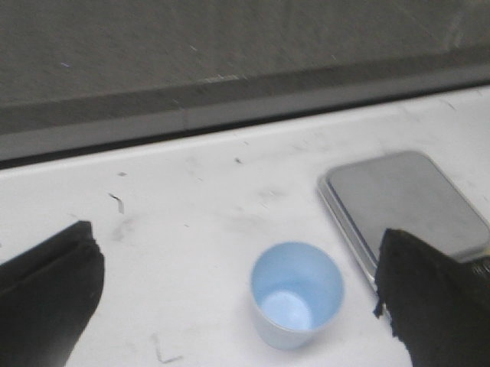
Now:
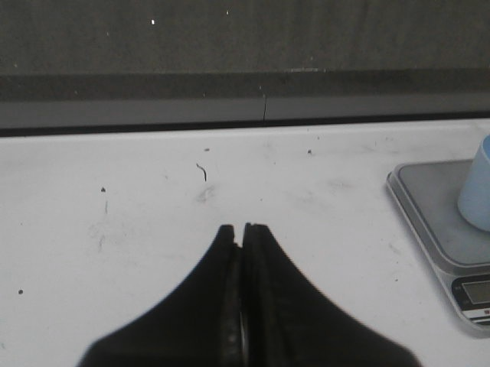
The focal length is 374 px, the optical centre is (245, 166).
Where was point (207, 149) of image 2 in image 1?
[122, 173]
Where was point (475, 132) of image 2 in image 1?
[404, 117]
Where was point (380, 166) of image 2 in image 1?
[311, 166]
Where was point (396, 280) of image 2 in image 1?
hidden
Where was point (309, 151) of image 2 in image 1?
[237, 160]
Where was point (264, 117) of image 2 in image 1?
[185, 127]
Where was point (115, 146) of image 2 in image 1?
[12, 184]
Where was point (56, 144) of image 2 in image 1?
out of view
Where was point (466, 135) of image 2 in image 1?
[393, 119]
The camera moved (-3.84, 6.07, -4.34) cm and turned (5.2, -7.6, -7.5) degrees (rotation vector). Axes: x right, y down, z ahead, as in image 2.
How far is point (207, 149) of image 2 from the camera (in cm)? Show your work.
Same point in image 1: (122, 173)
Lens distortion: small
Without the rotation = (122, 173) rotated by (-5.2, 7.6, 7.5) degrees = (172, 194)
Shift in y = 194 − 149 = 45 px
Pixels from centre = 194 − 166 = 28 px
Depth = (focal length × move down − pixels from centre × move ahead) / shift = (374 × 6.07 − 28 × (-4.34)) / 45 = (2270.18 − (-121.52)) / 45 = 2391.7 / 45 = 53.1 cm
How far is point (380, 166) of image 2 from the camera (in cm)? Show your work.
Same point in image 1: (311, 166)
Lens distortion: small
Without the rotation = (311, 166) rotated by (-5.2, 7.6, 7.5) degrees = (361, 213)
Shift in y = 213 − 166 = 47 px
Pixels from centre = 213 − 166 = 47 px
Depth = (focal length × move down − pixels from centre × move ahead) / shift = (374 × 6.07 − 47 × (-4.34)) / 47 = (2270.18 − (-203.98)) / 47 = 2474.16 / 47 = 52.6 cm
